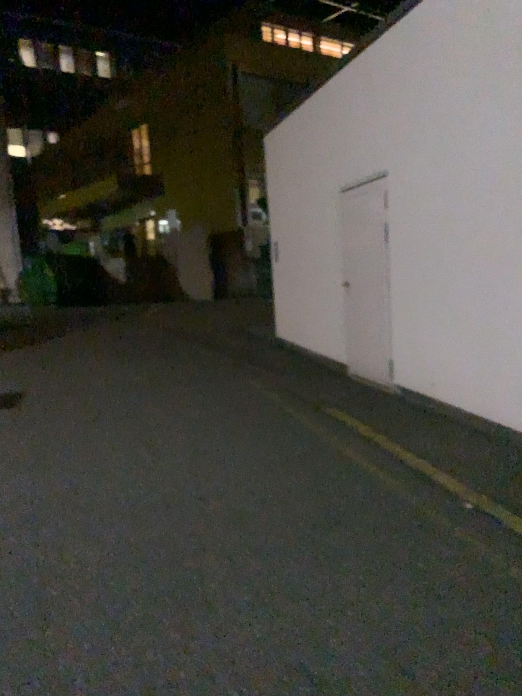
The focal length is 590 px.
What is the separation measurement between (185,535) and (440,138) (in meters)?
3.49

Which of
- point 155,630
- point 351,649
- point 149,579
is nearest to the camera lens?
point 351,649

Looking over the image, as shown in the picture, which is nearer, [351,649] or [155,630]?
[351,649]

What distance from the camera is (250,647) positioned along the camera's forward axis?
2.16m

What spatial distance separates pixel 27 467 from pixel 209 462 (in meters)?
1.29

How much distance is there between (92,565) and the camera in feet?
9.07

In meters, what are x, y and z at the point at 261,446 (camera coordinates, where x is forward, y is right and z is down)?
(4.45, 0.01, 0.80)

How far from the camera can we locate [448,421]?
15.4ft

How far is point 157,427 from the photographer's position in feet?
16.4

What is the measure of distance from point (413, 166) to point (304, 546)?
11.2ft

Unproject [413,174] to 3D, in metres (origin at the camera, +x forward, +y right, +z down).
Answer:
(4.97, 1.30, -1.41)

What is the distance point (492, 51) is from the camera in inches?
153

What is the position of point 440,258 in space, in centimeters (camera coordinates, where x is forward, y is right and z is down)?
(466, 144, -65)

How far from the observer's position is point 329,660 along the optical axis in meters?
2.07

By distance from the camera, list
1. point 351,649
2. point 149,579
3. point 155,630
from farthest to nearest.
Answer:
point 149,579 > point 155,630 > point 351,649

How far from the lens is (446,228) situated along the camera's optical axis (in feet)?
14.9

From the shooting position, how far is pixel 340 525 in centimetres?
313

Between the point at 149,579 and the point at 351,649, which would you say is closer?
the point at 351,649

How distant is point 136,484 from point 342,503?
1.31 metres

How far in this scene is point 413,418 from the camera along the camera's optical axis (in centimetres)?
488

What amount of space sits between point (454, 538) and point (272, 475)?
50.3 inches

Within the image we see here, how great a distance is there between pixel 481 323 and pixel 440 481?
4.17 ft
